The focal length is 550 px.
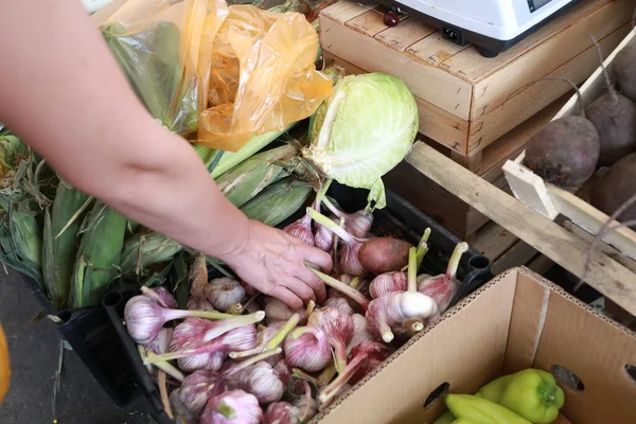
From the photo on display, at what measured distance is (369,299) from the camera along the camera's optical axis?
107cm

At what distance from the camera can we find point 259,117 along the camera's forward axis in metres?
1.08

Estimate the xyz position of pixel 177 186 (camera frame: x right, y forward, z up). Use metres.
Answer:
(-0.18, 0.72, 0.03)

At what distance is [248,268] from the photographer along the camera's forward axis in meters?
0.94

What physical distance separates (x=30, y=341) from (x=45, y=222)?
0.67m

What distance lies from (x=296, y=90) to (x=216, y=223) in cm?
43

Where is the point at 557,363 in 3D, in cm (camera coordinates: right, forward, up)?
(40, 94, -26)

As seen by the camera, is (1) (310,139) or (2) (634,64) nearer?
(2) (634,64)

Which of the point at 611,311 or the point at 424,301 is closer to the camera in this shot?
the point at 424,301

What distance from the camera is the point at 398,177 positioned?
1.38 metres

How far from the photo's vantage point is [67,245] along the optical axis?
117 cm

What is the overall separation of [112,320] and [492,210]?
707 millimetres

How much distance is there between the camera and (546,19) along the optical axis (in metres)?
1.06

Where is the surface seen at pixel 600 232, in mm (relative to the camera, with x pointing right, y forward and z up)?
(414, 814, -30)

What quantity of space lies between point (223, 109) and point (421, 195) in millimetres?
527

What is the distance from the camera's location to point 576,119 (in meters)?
0.90

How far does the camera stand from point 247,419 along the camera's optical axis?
0.83m

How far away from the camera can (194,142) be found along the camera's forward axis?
1.12 meters

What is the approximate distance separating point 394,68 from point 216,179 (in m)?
0.44

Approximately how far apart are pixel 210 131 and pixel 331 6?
16.8 inches

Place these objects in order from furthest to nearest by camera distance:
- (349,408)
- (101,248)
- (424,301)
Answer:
1. (101,248)
2. (424,301)
3. (349,408)

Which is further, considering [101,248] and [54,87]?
[101,248]

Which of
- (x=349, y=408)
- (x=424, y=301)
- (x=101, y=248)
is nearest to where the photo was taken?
(x=349, y=408)
